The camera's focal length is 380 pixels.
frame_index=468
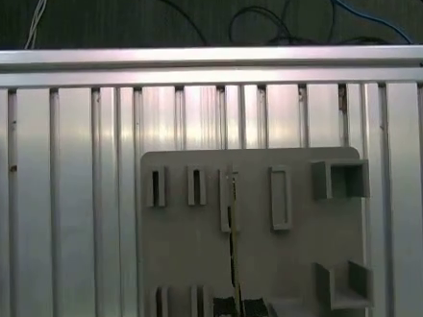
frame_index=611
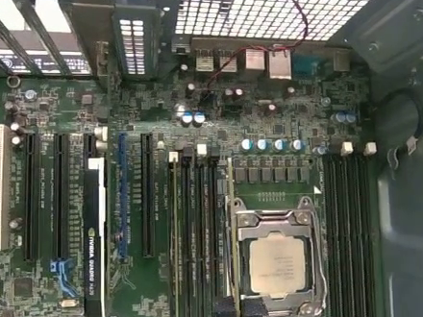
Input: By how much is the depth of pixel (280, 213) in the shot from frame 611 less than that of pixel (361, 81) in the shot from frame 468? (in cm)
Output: 8.3 cm.
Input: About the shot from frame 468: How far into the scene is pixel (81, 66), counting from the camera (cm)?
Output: 37.2 cm.
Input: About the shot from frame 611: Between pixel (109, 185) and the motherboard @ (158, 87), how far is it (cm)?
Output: 11.0 cm.
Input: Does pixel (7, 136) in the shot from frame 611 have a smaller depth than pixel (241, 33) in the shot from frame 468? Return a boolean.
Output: True
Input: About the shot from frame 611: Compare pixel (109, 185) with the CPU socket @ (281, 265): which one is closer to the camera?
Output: Pixel (109, 185).
